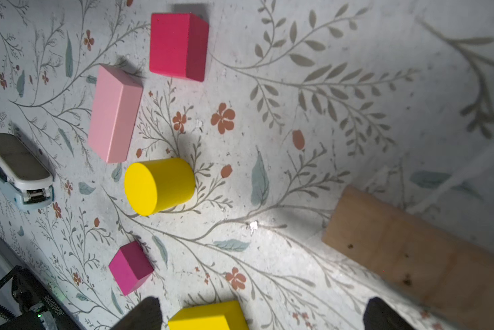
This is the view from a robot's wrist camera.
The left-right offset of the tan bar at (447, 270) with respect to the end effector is 6.9 cm right.
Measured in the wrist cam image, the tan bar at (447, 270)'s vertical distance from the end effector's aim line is 2.2 cm up.
